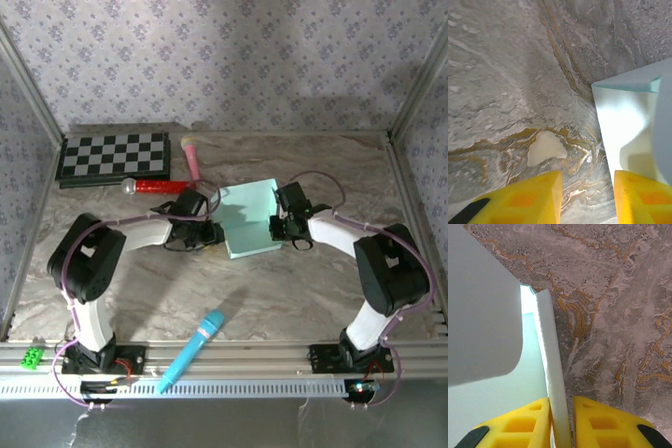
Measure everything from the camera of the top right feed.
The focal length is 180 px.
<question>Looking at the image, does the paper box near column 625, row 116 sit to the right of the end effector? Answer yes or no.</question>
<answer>Yes.</answer>
